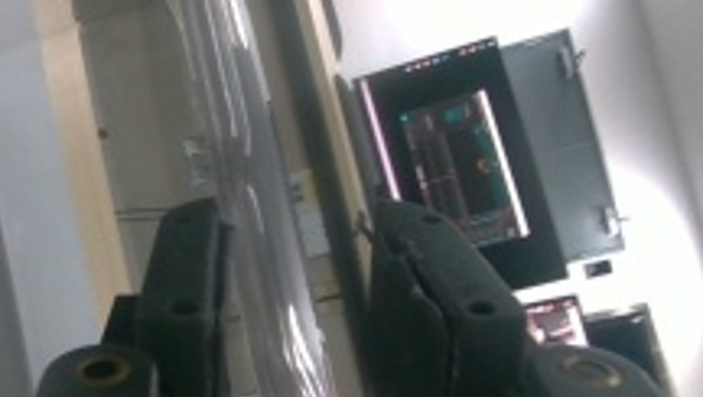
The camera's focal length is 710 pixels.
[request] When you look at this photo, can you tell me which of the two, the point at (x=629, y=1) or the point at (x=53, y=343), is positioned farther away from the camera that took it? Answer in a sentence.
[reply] The point at (x=629, y=1) is the farther one.
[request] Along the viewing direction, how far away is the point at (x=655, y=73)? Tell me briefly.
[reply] 13.4 feet or so.
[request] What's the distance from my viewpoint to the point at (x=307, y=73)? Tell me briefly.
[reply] 3.6 feet.
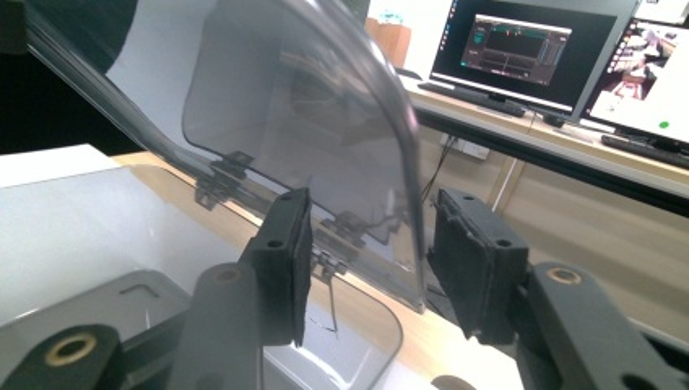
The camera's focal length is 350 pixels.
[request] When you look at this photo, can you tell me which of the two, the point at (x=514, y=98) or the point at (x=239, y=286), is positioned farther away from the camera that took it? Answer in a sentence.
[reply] The point at (x=514, y=98) is the farther one.
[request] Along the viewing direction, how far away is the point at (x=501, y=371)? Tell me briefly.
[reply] 1.0 feet or so.
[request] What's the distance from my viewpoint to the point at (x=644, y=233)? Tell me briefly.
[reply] 3.6 feet.
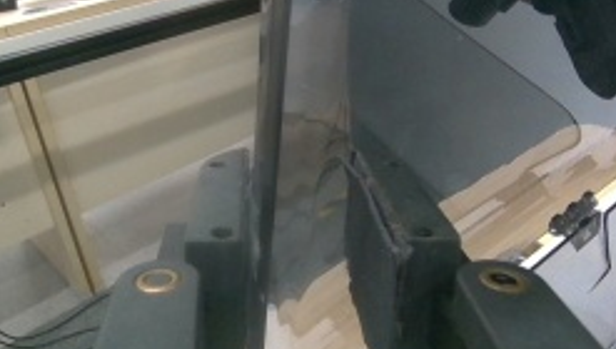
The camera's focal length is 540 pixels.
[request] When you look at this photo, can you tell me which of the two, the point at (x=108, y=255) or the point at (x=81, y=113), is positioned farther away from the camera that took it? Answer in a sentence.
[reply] The point at (x=108, y=255) is the farther one.
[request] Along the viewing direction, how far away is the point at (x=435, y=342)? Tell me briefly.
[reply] 0.3 feet or so.
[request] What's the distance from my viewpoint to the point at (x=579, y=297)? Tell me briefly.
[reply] 0.8 feet.
